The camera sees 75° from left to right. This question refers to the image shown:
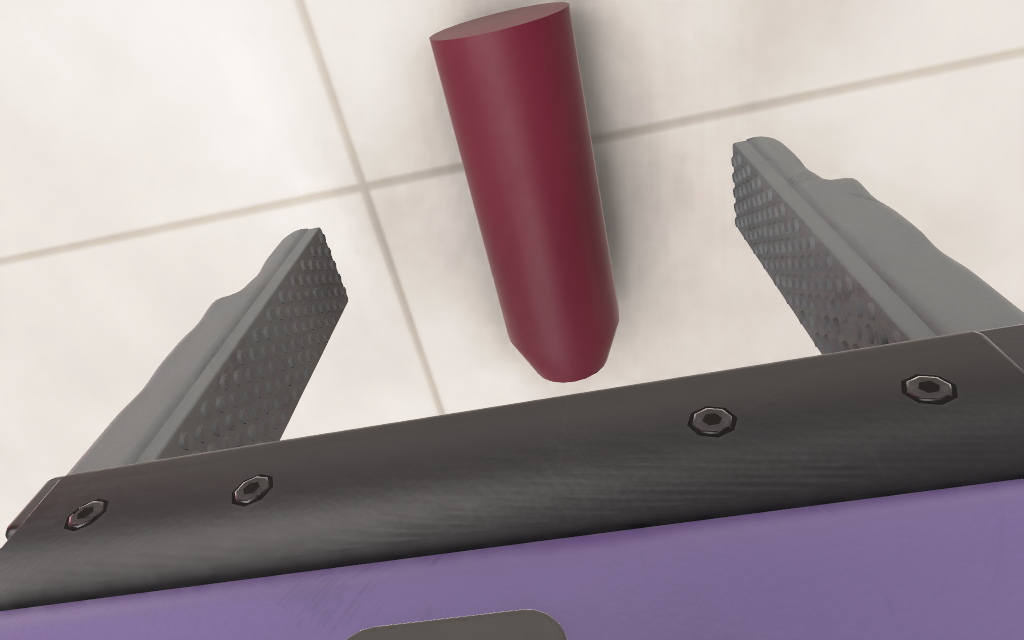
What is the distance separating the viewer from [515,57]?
156 millimetres

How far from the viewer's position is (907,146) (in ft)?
0.652

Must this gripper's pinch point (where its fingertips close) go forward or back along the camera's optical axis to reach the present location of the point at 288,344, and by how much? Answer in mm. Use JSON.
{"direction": "back", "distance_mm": 31}

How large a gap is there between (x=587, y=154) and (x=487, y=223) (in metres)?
0.032

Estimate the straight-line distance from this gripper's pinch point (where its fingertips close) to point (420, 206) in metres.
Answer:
0.046

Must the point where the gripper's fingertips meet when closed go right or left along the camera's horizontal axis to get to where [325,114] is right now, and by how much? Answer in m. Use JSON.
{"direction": "left", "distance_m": 0.060}

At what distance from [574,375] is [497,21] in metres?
0.102

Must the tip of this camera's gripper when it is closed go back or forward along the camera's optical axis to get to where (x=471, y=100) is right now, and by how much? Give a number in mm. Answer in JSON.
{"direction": "back", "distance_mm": 21}

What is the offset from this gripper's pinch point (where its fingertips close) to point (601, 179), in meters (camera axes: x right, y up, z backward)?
(0.024, 0.018, -0.023)

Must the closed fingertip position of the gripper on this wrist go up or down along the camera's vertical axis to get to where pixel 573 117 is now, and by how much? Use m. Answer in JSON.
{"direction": "up", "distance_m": 0.025}

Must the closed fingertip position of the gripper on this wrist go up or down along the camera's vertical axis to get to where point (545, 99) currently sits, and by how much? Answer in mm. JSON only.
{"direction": "up", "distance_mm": 28}

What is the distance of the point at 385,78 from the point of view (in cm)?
19.4

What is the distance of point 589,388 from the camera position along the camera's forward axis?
24.8 cm

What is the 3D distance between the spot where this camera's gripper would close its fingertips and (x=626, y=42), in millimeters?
59

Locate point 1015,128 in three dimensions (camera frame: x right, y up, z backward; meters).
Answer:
(0.146, 0.056, -0.195)

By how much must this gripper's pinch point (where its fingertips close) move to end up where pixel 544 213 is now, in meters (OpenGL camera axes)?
(0.004, 0.002, 0.008)

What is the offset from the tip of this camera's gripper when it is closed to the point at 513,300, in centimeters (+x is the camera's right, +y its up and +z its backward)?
(-0.4, -2.0, -1.0)

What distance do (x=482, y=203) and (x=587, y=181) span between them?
0.029 m

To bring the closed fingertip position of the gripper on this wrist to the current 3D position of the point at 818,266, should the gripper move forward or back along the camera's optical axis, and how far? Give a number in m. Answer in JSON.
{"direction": "back", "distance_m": 0.065}

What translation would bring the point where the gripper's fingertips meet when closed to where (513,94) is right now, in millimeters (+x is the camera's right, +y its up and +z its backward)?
(-4, 28, 24)
